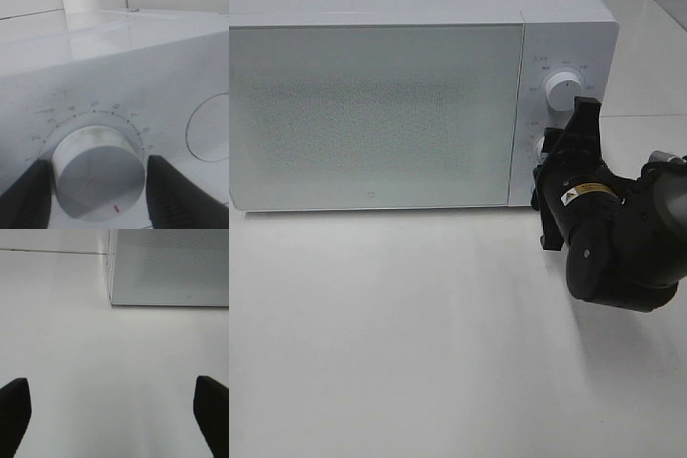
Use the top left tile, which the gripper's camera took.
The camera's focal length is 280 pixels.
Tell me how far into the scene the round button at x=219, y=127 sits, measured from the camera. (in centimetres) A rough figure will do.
13 centimeters.
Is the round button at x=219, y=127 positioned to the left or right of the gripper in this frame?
Right.
